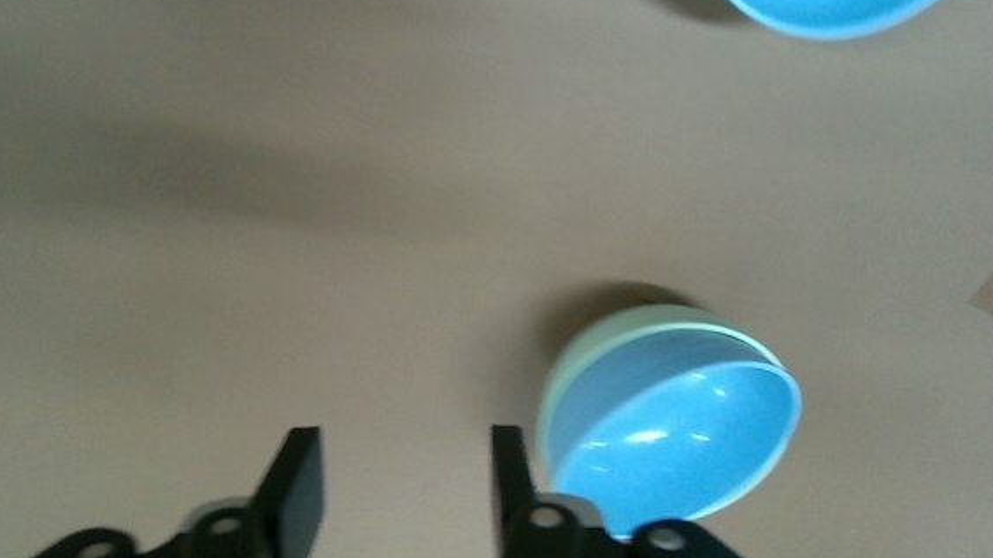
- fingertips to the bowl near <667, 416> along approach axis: 218 mm.
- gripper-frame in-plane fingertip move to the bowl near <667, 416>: Right 135 mm / down 78 mm.
